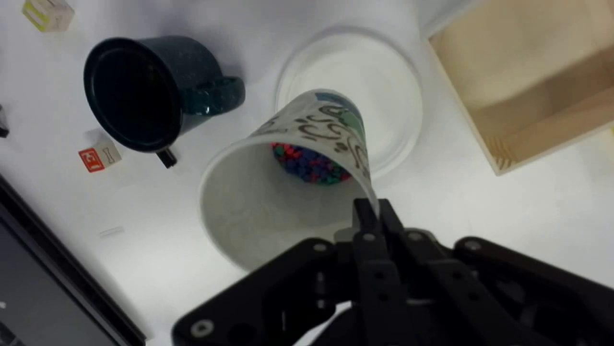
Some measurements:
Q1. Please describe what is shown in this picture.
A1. A black gripper is at the rim of a pale patterned cup containing small colourful pieces, with a white plate, a dark mug, a wooden box and small printed blocks on a white surface.

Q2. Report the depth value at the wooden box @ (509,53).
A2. 0.301 m

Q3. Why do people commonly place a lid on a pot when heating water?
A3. A lid retains heat, so the water boils more quickly.

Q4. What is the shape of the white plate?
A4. The white plate is round.

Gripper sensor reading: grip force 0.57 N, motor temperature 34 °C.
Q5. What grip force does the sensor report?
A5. 0.57 N

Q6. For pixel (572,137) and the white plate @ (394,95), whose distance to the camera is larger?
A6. The white plate @ (394,95)

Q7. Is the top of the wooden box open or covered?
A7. The top of the wooden box is open.

